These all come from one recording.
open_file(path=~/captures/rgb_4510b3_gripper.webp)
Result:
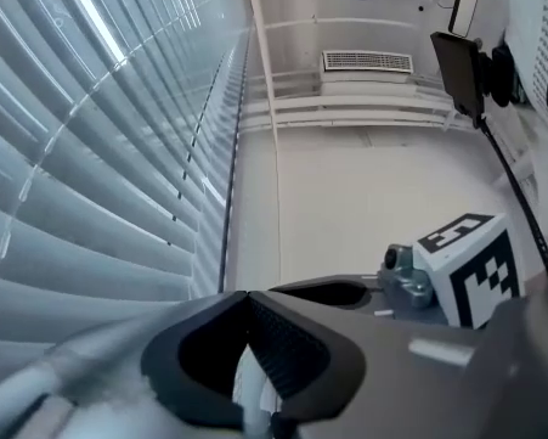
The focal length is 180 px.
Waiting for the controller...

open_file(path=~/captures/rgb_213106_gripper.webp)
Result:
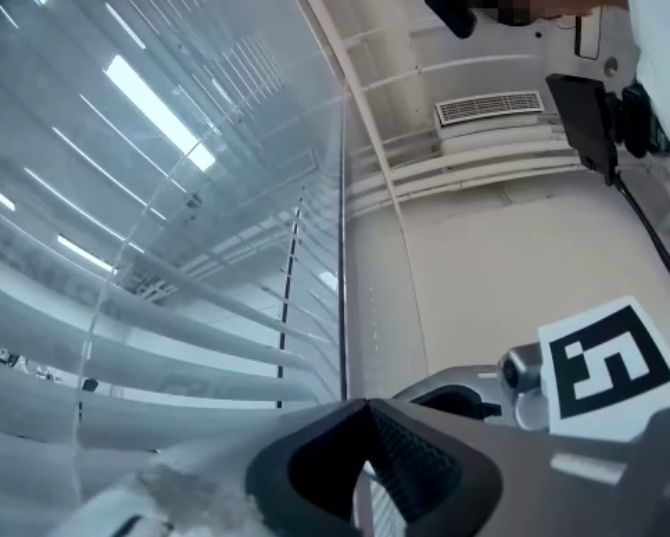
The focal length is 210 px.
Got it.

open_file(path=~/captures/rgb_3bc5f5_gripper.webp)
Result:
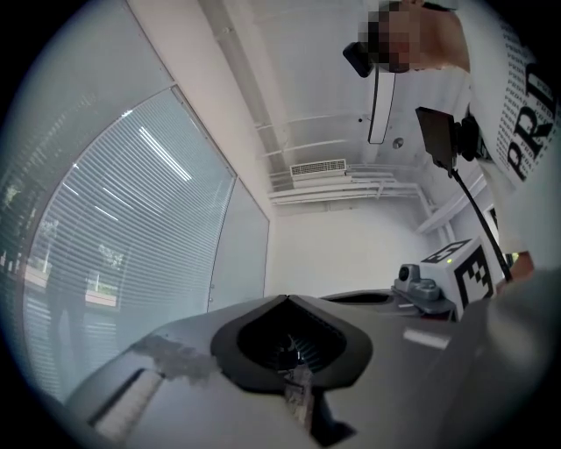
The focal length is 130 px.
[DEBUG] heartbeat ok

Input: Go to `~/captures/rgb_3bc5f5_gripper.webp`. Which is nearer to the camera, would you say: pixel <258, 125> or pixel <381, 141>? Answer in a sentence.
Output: Between pixel <258, 125> and pixel <381, 141>, the one closer to the camera is pixel <381, 141>.
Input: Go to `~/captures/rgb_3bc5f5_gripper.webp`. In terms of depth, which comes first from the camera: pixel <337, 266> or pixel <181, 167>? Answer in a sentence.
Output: Looking at pixel <337, 266> and pixel <181, 167>, what sits nearer the lens is pixel <181, 167>.
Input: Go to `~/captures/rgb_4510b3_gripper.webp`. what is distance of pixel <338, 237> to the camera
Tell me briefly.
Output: Looking through the camera, pixel <338, 237> is about 1.57 m away.
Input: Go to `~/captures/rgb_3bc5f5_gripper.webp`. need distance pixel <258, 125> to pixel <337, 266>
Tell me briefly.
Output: As the crow flies, pixel <258, 125> to pixel <337, 266> is 2.80 m.
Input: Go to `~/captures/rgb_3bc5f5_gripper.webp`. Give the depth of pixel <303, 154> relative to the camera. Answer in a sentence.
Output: Relative to the camera, pixel <303, 154> sits at a depth of 2.38 m.
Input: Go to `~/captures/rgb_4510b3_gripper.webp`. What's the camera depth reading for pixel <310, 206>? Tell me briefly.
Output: The distance between the lens and pixel <310, 206> is 1.68 m.
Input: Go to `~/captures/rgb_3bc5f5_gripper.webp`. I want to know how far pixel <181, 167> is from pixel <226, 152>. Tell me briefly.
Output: As the crow flies, pixel <181, 167> to pixel <226, 152> is 0.67 m.
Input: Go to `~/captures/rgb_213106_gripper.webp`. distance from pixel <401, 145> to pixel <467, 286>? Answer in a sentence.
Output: The actual distance between pixel <401, 145> and pixel <467, 286> is close to 1.55 m.
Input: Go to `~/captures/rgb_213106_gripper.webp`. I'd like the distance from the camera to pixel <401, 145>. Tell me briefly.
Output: By my estimate, pixel <401, 145> is 1.93 m from the camera.
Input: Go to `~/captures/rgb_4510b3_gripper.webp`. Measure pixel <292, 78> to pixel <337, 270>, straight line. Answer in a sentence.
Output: Pixel <337, 270> lies at a distance from pixel <292, 78> of about 2.05 m.
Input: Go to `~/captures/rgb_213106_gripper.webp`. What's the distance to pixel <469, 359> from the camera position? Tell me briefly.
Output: The range from the camera to pixel <469, 359> is 1.13 m.
